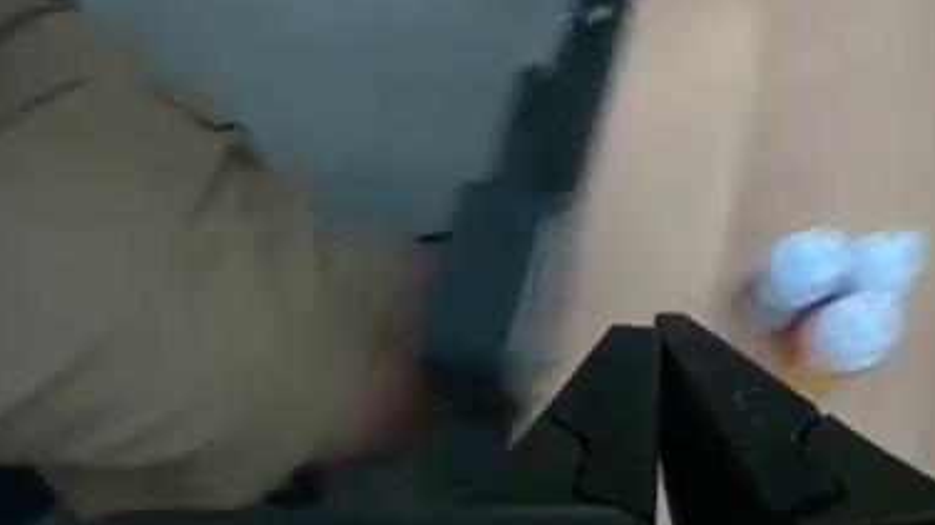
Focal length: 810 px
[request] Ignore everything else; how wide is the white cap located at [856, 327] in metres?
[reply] 0.024
